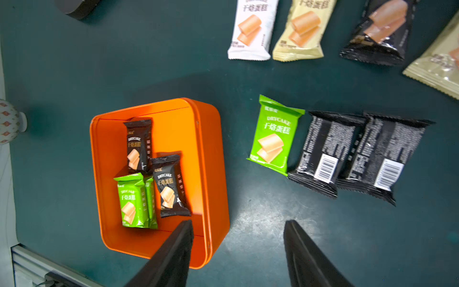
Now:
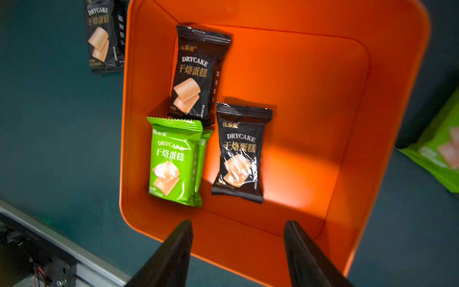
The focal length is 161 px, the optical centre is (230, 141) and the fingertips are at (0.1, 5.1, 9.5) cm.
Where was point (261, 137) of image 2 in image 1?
[175, 172]
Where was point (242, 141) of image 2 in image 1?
[166, 178]
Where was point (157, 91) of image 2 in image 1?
[118, 161]
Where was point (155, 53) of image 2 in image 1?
[112, 142]
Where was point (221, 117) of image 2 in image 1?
[154, 166]
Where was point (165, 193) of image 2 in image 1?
[130, 223]
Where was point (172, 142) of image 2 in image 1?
[128, 189]
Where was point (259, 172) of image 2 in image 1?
[181, 195]
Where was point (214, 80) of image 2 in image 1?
[146, 146]
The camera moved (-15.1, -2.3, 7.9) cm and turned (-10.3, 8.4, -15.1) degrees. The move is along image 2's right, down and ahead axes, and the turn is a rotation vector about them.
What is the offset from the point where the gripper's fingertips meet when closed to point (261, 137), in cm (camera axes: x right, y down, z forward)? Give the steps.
In image 1: (175, 172)
Lens distortion: small
Corrected for the turn = (175, 172) rotated by (10.3, -8.4, 15.1) degrees = (145, 125)
Shift in x = 145 - 261 = -116 px
Pixels from centre = 145 - 230 = -85 px
Depth = (focal length * move right - pixels from centre * move ahead) / shift = (161 * (-15.1) - (-85) * 7.9) / (-116) = (-2431.1 - (-671.5)) / (-116) = -1759.6 / (-116) = 15.2 cm
Right of the camera = (x - centre x) * depth / focal length = (261 - 230) * 15.2 / 161 = 2.9 cm
Down from the camera = (y - centre y) * depth / focal length = (137 - 141) * 15.2 / 161 = -0.4 cm
From the fingertips = (right, down, depth) - fingertips = (2.9, -0.4, 15.2) - (0.1, 5.1, 9.5) = (2.8, -5.5, 5.7) cm
Would the fingertips close on that exact spot? no
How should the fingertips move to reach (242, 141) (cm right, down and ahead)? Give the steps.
In image 1: (166, 178)
Lens distortion: small
Corrected for the turn = (166, 178) rotated by (10.3, -8.4, 15.1) degrees = (134, 128)
Shift in x = 134 - 242 = -108 px
Pixels from centre = 134 - 230 = -96 px
Depth = (focal length * move right - pixels from centre * move ahead) / shift = (161 * (-15.1) - (-96) * 7.9) / (-108) = (-2431.1 - (-758.4)) / (-108) = -1672.7 / (-108) = 15.5 cm
Right of the camera = (x - centre x) * depth / focal length = (242 - 230) * 15.5 / 161 = 1.2 cm
Down from the camera = (y - centre y) * depth / focal length = (141 - 141) * 15.5 / 161 = 0.0 cm
From the fingertips = (right, down, depth) - fingertips = (1.2, 0.0, 15.5) - (0.1, 5.1, 9.5) = (1.1, -5.1, 6.0) cm
Would the fingertips close on that exact spot? no
